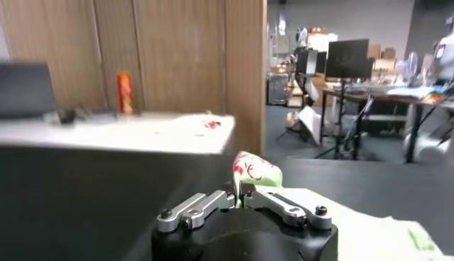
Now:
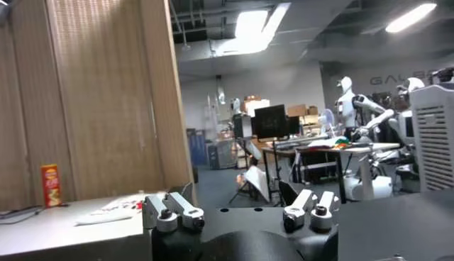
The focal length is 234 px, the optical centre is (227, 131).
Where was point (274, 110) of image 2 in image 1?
[354, 46]
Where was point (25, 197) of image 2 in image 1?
[102, 100]
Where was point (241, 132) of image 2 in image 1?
[304, 68]
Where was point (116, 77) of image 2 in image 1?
out of view
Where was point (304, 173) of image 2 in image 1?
[363, 123]
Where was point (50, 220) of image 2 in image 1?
[128, 125]
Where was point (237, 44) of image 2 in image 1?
out of view
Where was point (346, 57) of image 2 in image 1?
out of view
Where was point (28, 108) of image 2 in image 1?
[100, 12]
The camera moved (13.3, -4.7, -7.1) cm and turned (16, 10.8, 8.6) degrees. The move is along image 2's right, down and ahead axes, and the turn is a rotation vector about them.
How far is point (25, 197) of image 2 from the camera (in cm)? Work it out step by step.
Same point in image 1: (102, 100)
Lens distortion: small
With the camera's turn undone = (102, 100) rotated by (-16, -10.8, -8.6) degrees = (37, 192)
Parallax in x = 37 − 25 = 12 px
Pixels from centre = 37 − 227 = -190 px
Depth = (focal length × move right − pixels from centre × move ahead) ÷ parallax = (234 × 13.3 − (-190) × (-7.1)) ÷ 12 = (3112.2 − 1349) ÷ 12 = 1763.2 ÷ 12 = 146.9 cm
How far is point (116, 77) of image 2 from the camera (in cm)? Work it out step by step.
Same point in image 1: out of view, so can't triangulate
Depth ≈ 138.1 cm
